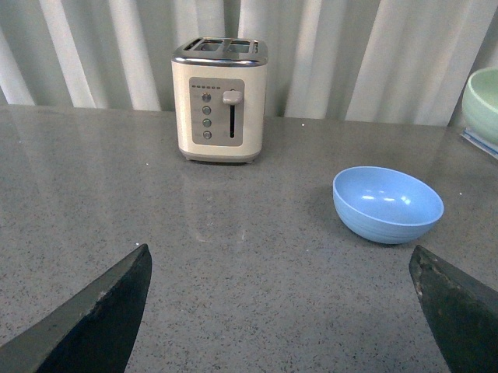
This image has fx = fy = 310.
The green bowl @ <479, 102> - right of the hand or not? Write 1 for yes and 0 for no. 1
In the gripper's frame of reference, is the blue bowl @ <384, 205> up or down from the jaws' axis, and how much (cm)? Move the gripper 16.9 cm down.
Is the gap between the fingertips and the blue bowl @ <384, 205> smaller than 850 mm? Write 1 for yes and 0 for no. 1
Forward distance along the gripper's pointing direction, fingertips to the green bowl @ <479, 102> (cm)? Close to 26.1 cm.
